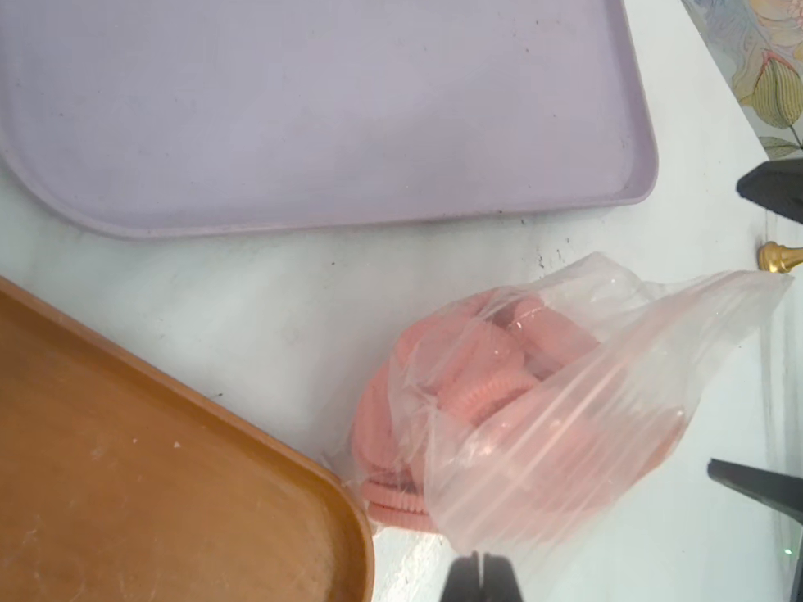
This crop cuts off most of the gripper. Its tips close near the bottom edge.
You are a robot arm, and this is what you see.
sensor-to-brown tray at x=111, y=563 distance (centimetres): 15.2
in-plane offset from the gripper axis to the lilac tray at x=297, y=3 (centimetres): left 7.3; up 8.1
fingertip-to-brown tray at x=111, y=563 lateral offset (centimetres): left 10.3
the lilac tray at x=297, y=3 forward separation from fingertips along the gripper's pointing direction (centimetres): 17.6
